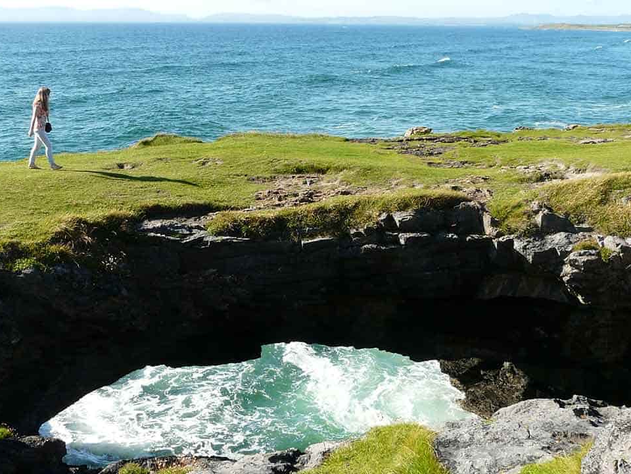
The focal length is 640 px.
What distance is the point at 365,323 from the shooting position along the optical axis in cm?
2359

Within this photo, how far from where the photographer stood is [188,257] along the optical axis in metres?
20.6

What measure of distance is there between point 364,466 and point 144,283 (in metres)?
9.87

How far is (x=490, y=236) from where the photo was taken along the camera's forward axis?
22.1 m

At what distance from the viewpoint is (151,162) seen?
2904 centimetres

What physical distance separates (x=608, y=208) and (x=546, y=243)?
3.11 meters

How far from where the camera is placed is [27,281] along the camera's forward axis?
17.8 metres

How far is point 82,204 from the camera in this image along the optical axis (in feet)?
71.6

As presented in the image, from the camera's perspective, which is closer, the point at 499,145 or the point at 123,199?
the point at 123,199

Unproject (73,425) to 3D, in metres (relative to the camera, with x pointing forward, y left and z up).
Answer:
(22.55, 8.79, -6.84)

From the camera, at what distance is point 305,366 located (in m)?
26.5

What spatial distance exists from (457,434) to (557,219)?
35.1 feet

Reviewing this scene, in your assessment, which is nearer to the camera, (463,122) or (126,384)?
(126,384)

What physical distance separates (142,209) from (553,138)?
2814cm

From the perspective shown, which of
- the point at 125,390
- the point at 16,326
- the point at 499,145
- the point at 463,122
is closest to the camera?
the point at 16,326

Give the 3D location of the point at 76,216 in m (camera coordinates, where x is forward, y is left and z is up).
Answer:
(20.14, 7.74, 0.67)

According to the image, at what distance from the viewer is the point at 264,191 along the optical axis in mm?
24748

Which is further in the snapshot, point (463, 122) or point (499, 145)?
point (463, 122)

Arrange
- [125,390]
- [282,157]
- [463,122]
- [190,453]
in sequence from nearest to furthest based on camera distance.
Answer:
1. [190,453]
2. [125,390]
3. [282,157]
4. [463,122]

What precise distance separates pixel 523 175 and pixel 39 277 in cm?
1927

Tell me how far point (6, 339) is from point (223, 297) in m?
6.82

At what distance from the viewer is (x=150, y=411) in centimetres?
2343

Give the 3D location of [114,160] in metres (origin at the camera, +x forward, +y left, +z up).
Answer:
(29.53, 9.50, 3.63)
